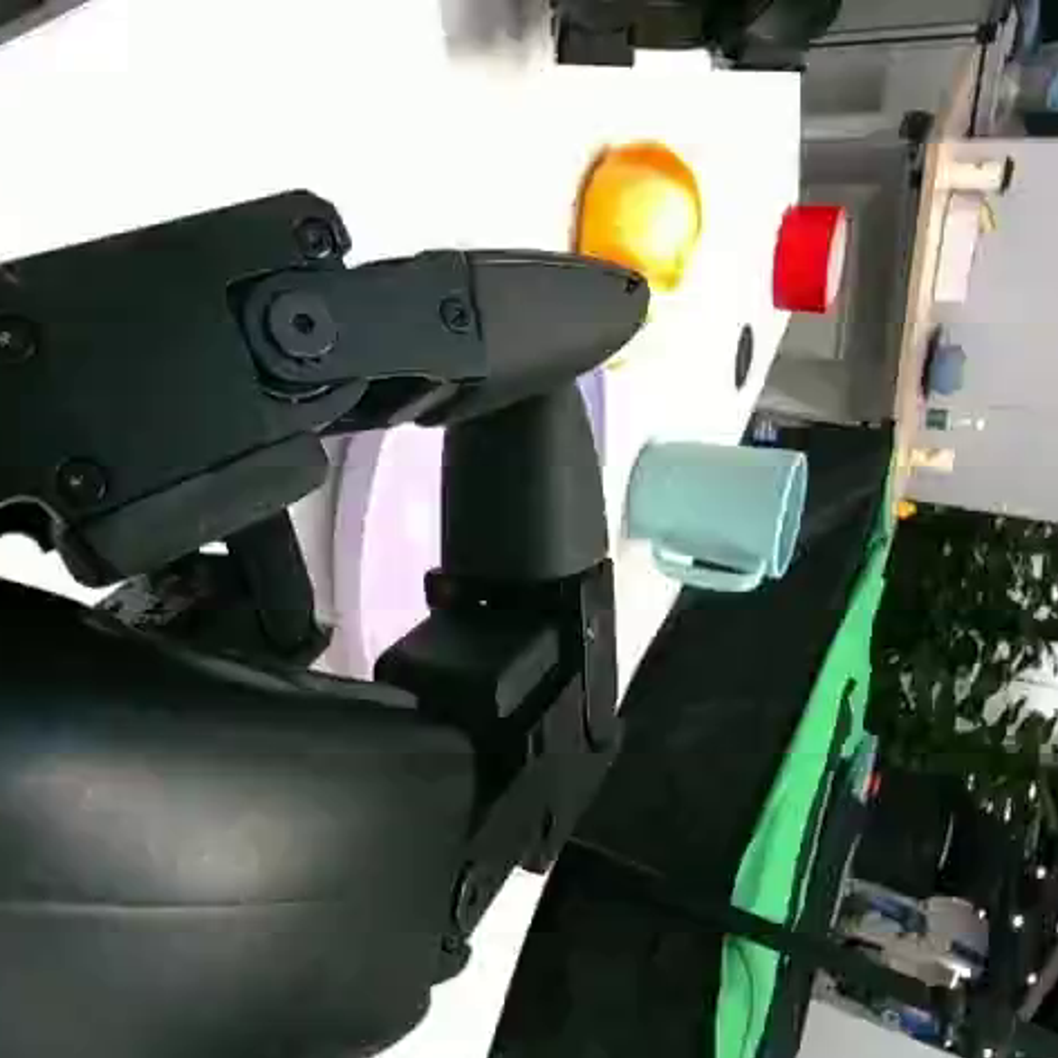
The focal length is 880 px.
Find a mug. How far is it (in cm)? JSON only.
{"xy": [722, 512], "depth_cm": 52.0}
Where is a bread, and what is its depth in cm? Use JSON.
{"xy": [642, 207], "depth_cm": 39.4}
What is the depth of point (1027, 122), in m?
2.183
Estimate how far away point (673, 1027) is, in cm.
76.8
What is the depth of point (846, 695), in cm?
115.0
